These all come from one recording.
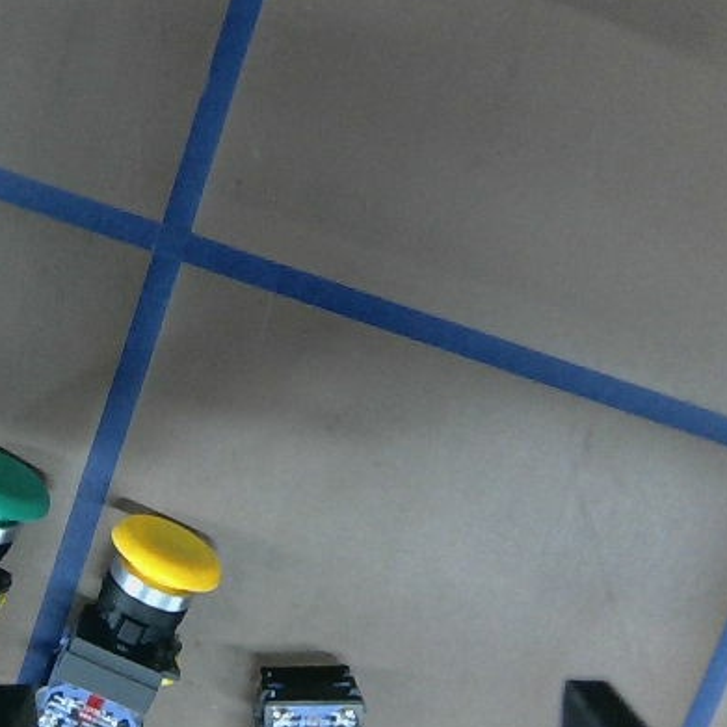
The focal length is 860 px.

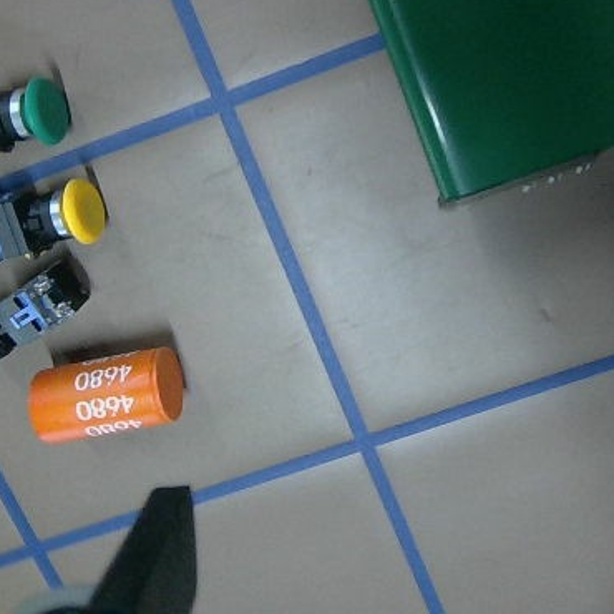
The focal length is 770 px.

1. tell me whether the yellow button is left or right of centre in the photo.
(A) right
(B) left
(B)
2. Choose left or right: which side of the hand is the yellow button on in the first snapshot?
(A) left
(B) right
(A)
